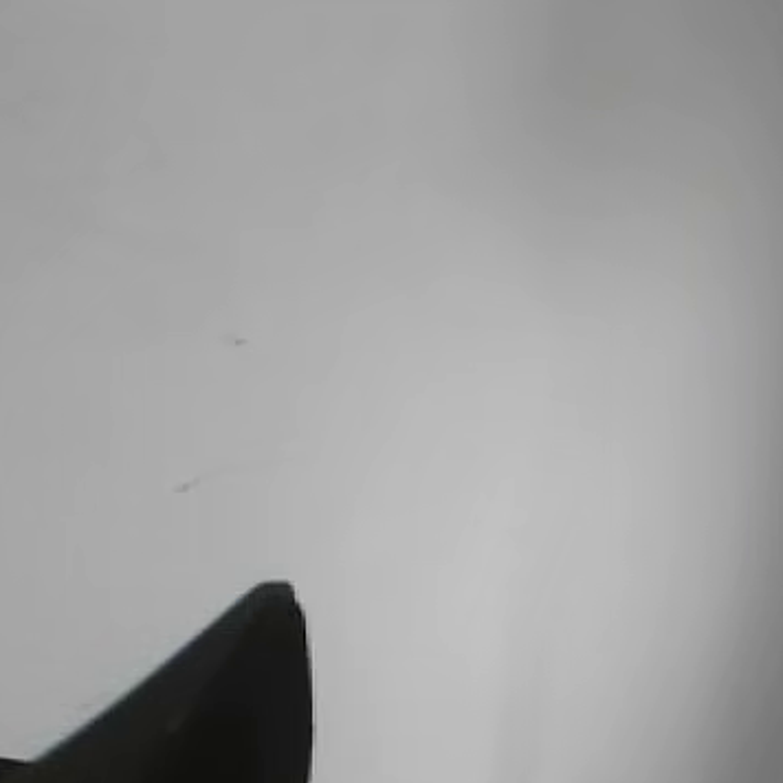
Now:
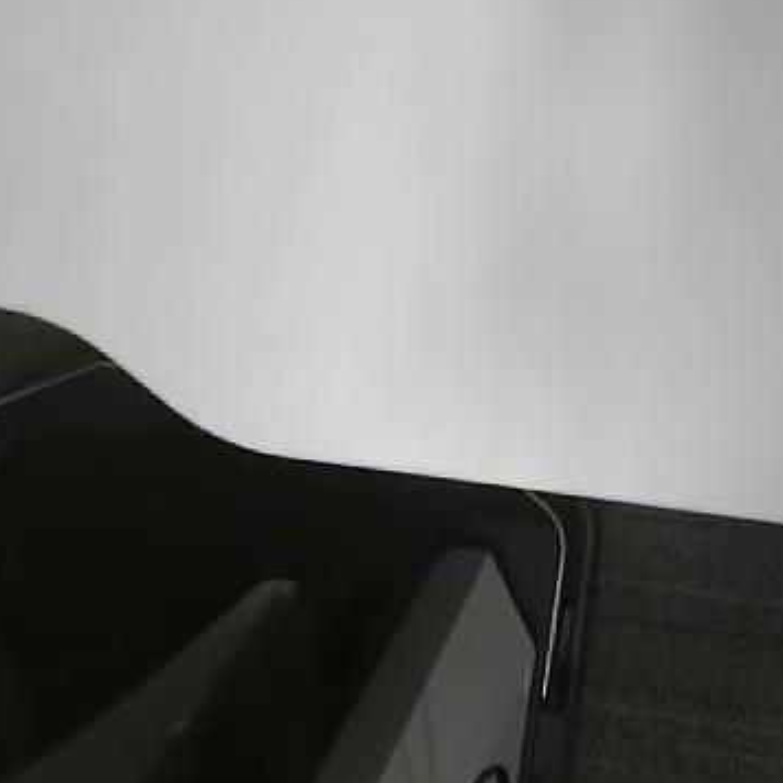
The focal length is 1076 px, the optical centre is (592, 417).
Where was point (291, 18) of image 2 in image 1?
[340, 588]
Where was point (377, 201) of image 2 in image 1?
[403, 706]
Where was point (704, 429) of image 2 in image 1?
out of view
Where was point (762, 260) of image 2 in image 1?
[685, 749]
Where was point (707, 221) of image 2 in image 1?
[644, 723]
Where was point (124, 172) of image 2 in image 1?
hidden
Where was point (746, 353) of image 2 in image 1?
out of view
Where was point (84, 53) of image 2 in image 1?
[187, 608]
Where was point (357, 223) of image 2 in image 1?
[388, 720]
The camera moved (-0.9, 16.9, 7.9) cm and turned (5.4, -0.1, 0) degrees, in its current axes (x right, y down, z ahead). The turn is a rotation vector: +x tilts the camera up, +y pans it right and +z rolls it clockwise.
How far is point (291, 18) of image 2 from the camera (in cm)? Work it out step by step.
In image 1: (340, 588)
Lens distortion: small
Corrected for the turn = (340, 588) rotated by (-5.4, 0.1, 0) degrees = (337, 694)
Shift in y = 694 - 18 = 676 px
Pixels from centre = 694 - 417 = 277 px
Depth = (focal length · move down - pixels from centre · move ahead) / shift = (1076 · 16.9 - 277 · 7.9) / 676 = (18184.4 - 2188.3) / 676 = 15996.1 / 676 = 23.7 cm
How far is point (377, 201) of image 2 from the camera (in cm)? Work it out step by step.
In image 1: (403, 706)
Lens distortion: small
Corrected for the turn = (403, 706) rotated by (-5.4, 0.1, 0) degrees = (399, 818)
Shift in y = 818 - 201 = 617 px
Pixels from centre = 818 - 417 = 401 px
Depth = (focal length · move down - pixels from centre · move ahead) / shift = (1076 · 16.9 - 401 · 7.9) / 617 = (18184.4 - 3167.9) / 617 = 15016.5 / 617 = 24.3 cm
